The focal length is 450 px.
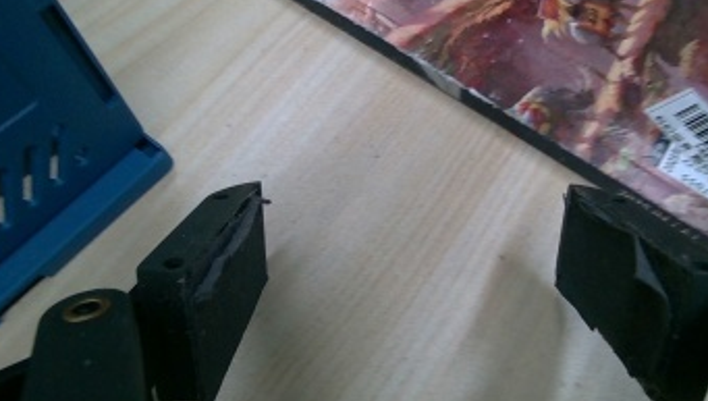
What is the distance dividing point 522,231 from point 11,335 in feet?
0.386

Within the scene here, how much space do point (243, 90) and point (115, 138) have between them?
0.037 metres

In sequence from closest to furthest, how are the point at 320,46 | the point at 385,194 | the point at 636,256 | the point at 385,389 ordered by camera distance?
the point at 636,256, the point at 385,389, the point at 385,194, the point at 320,46

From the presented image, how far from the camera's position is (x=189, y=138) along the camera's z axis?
0.122 m

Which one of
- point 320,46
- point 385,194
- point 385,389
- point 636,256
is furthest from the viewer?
point 320,46

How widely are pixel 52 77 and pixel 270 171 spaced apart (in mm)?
50

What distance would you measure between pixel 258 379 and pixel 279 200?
4.2cm

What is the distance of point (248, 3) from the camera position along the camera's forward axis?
0.146m

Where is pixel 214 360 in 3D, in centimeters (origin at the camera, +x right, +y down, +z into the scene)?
(-2.1, 2.4, 7.0)

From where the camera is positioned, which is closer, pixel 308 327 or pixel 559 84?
pixel 308 327

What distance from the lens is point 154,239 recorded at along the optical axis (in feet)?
0.360

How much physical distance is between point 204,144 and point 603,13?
13.0 centimetres

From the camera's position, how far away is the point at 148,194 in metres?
0.115

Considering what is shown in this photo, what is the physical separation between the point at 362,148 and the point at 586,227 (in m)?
0.060

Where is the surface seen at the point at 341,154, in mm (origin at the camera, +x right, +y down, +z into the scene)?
(-3, -12, 121)

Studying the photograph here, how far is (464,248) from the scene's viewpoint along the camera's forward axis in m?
0.109

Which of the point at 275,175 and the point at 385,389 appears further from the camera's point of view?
the point at 275,175

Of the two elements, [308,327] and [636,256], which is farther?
[308,327]

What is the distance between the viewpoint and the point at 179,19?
0.466 ft

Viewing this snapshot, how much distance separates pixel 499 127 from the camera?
12.6cm

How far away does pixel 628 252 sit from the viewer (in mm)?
71

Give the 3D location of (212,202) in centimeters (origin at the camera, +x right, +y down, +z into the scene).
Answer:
(-2.5, 0.0, 8.3)

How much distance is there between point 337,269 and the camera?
0.349 feet
